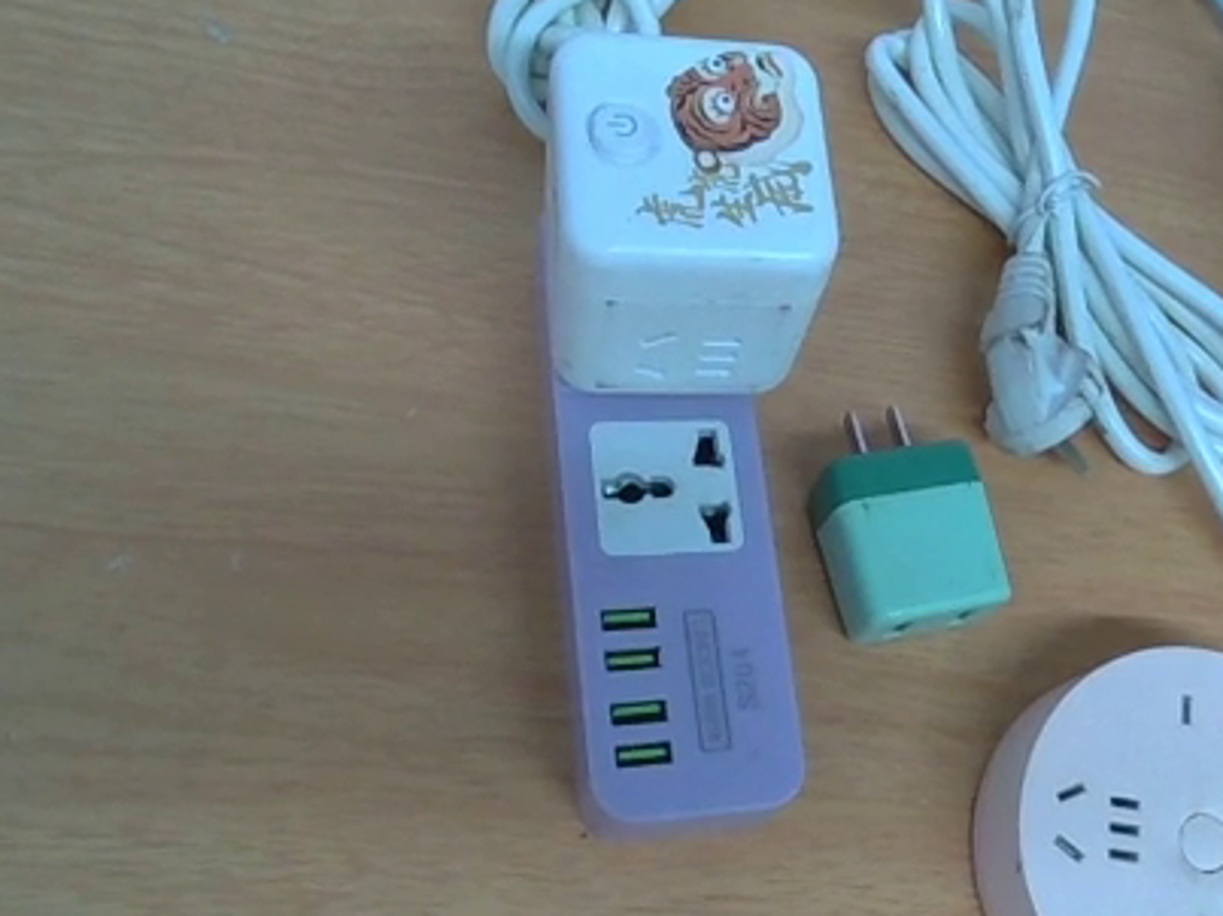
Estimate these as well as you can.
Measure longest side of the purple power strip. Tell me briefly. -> Best guess, 10.2 cm.
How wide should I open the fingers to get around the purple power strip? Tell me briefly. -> The purple power strip: about 4.9 cm.
